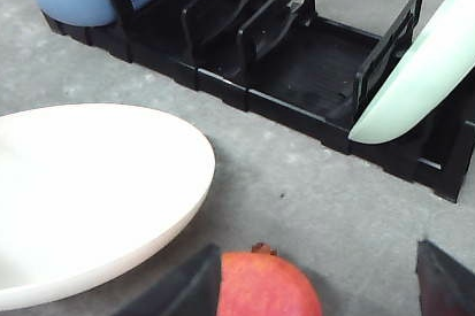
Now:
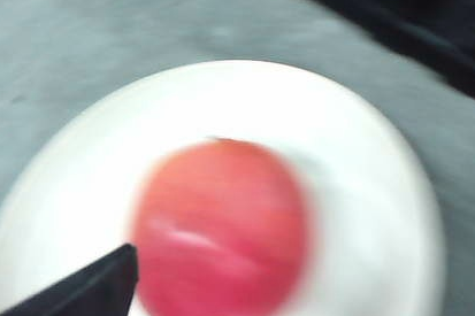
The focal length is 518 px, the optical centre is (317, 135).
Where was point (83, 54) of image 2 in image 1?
out of view
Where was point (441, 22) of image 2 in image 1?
[220, 66]
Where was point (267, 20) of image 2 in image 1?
[104, 79]
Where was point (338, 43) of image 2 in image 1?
[156, 88]
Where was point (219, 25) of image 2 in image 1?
[68, 86]
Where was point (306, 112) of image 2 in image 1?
[129, 129]
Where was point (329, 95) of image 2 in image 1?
[143, 115]
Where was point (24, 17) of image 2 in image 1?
out of view
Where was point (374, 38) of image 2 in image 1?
[179, 82]
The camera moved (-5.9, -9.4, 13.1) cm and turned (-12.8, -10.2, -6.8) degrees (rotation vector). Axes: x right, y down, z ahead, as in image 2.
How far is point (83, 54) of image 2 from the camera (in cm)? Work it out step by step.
Match in image 1: out of view, so can't triangulate
Depth by eye: about 32.1 cm
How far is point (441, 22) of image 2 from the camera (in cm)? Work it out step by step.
Match in image 1: (220, 66)
Lens distortion: small
With the camera's turn undone = (220, 66) rotated by (12.8, 10.2, 6.8) degrees = (327, -62)
Parallax in x = 327 - 441 = -114 px
Pixels from centre = 327 - 317 = 10 px
Depth = (focal length * move right - pixels from centre * move ahead) / parallax = (518 * (-5.9) - 10 * 13.1) / (-114) = (-3056.2 - 131) / (-114) = -3187.2 / (-114) = 28.0 cm
